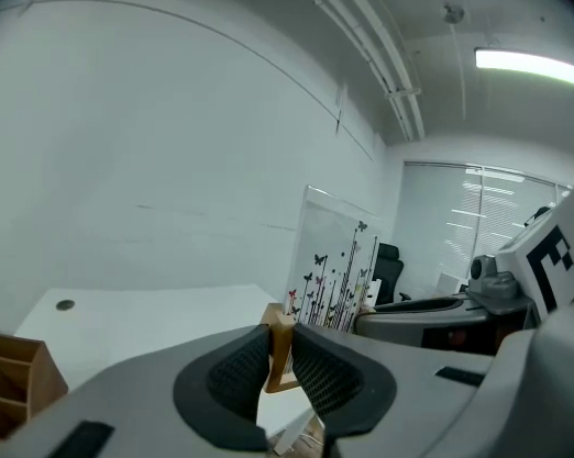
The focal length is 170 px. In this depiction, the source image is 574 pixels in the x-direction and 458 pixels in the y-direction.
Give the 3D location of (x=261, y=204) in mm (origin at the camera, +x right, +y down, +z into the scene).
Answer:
(-158, -151, 1014)

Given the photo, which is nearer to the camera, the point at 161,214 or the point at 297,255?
the point at 297,255

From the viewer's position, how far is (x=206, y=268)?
837mm

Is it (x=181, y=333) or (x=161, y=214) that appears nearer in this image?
(x=181, y=333)

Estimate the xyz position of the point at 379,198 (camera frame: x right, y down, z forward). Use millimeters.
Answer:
(1323, -455, 2216)

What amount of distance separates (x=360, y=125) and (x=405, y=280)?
200.1 centimetres

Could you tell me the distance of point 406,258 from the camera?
1.940 meters

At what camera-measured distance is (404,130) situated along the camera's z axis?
1842 millimetres

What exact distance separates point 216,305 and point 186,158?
0.681 meters

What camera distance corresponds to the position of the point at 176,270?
2.396 ft

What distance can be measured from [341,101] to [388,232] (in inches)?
67.98

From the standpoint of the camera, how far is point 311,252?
0.112m

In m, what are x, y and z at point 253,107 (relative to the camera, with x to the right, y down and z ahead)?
(-0.189, -0.726, 0.864)

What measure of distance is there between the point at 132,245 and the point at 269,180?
0.828 m

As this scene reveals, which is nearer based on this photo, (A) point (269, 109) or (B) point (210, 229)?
(B) point (210, 229)

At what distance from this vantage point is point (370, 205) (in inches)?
79.76

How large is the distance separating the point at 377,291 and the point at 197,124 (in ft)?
4.964

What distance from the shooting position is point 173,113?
1.987 feet

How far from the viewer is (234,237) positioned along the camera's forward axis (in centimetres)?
93.0

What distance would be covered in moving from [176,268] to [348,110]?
78.78 inches

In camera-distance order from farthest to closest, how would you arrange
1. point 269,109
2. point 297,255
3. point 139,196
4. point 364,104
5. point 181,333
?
point 364,104 > point 269,109 > point 139,196 > point 181,333 > point 297,255

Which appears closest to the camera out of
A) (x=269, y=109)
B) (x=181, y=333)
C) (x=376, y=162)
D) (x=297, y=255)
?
(x=297, y=255)

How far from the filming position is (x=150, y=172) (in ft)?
1.960
